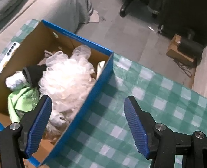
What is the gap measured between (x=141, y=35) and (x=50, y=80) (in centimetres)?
110.4

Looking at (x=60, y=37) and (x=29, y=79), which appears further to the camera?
(x=60, y=37)

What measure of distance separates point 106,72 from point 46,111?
9.45 inches

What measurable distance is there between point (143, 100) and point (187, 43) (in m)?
0.874

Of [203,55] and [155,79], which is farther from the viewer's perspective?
[203,55]

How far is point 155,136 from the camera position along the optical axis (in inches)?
3.29

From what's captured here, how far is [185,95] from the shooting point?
1.232 ft

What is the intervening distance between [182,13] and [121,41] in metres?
0.573

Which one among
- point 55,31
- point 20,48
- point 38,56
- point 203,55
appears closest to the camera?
point 20,48

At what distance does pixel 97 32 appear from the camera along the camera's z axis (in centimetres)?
123.0

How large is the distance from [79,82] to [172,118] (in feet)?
0.901

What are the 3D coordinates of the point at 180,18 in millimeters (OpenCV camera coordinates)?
(597, -464, 885)

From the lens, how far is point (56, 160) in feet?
1.134

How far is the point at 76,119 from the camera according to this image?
12.41 inches

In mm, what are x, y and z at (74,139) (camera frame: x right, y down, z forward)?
(-73, 153, 362)

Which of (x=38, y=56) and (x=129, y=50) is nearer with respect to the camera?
(x=38, y=56)

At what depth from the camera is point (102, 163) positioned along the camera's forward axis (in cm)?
34.3

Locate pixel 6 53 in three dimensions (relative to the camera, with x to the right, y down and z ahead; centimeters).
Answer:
(-35.7, -10.2, 43.3)

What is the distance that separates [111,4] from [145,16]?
1.245 feet

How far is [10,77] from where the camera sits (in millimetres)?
320

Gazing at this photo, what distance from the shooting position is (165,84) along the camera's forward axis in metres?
0.387

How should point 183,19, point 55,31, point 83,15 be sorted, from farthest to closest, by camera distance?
1. point 83,15
2. point 183,19
3. point 55,31

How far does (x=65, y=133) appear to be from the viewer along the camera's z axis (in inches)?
11.09
